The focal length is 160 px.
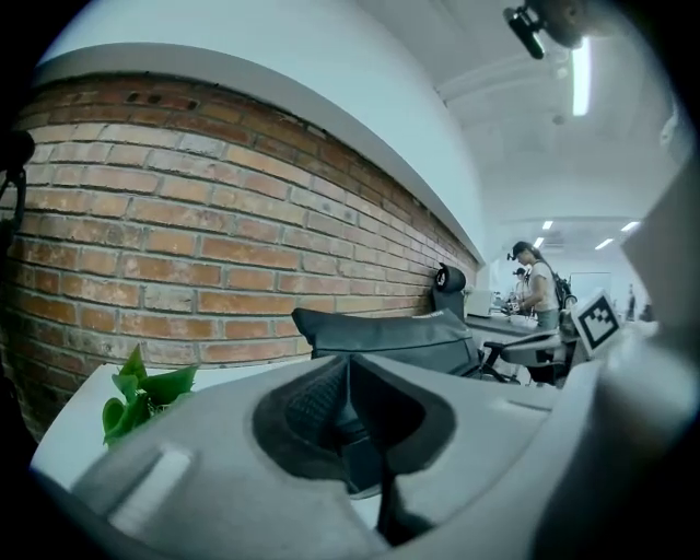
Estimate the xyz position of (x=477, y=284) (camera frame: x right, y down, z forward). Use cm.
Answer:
(185.4, 10.4, 204.1)

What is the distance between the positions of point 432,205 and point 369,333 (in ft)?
2.734

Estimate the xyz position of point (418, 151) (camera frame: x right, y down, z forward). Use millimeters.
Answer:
(285, -523, 555)

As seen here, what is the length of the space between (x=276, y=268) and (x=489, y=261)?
108.32 inches

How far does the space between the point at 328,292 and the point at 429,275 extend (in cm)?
69.9

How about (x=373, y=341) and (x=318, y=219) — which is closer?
(x=373, y=341)

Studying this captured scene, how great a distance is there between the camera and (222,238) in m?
0.299

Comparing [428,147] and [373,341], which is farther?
[428,147]

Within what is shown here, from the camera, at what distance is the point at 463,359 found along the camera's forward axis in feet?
0.684

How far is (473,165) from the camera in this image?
1.472 m

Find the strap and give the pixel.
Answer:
(360, 461)

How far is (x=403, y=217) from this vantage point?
2.364 feet

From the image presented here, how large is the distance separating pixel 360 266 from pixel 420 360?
41.0 cm

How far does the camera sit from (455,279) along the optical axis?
0.862 metres

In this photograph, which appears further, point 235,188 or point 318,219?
point 318,219

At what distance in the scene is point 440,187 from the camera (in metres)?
0.694

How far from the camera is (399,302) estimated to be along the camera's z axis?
73.1cm

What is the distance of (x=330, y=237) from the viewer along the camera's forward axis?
480 millimetres
